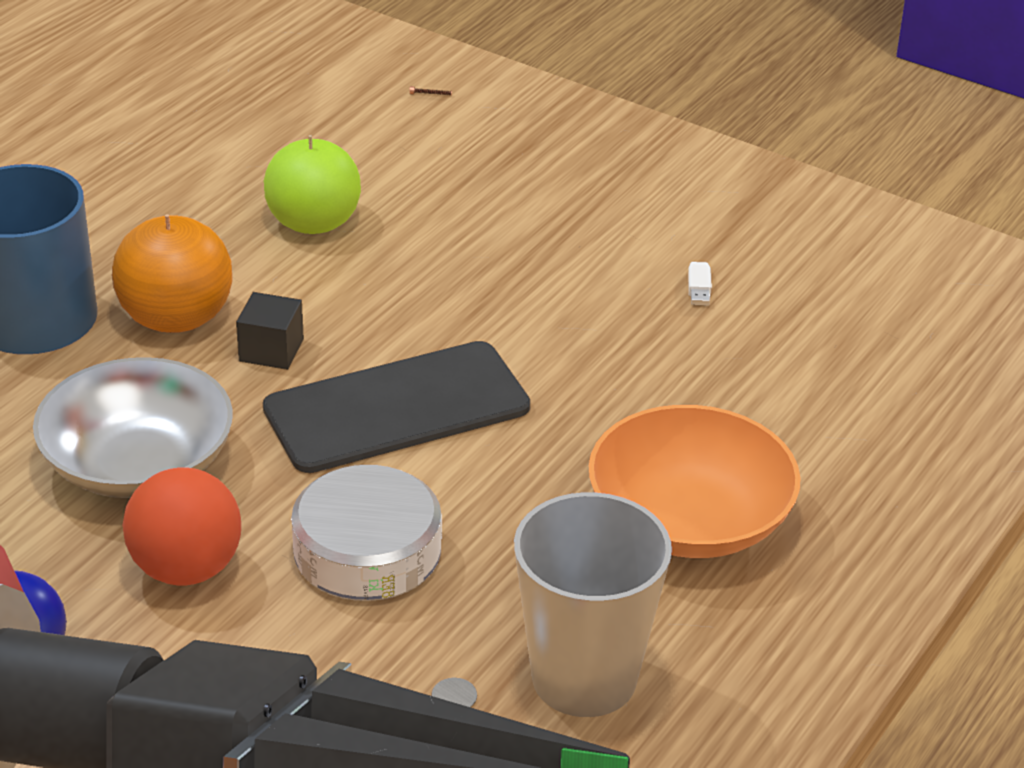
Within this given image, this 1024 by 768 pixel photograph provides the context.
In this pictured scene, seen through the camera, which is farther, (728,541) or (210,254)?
(210,254)

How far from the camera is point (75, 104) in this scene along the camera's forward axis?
1.635m

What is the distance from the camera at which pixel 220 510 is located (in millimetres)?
1208

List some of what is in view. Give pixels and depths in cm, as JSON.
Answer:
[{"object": "bowl", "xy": [699, 475], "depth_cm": 131.6}, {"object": "phone", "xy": [394, 406], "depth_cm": 135.4}]

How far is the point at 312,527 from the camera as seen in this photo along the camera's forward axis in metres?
1.227

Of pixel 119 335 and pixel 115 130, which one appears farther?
pixel 115 130

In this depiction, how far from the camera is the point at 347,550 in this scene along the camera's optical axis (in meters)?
1.213

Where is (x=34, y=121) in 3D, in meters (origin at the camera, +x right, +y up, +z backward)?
(-0.353, 0.194, -1.615)

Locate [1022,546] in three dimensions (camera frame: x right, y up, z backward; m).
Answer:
(0.562, -0.179, -2.403)

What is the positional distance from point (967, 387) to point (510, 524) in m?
0.322

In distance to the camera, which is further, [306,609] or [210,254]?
[210,254]

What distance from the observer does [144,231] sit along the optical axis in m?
1.389

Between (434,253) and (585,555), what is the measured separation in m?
0.379

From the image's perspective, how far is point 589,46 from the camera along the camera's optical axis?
322.7 centimetres

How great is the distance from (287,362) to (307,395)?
0.038m

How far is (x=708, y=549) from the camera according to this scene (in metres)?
1.227

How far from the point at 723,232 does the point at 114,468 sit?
18.44 inches

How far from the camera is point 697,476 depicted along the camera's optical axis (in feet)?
4.316
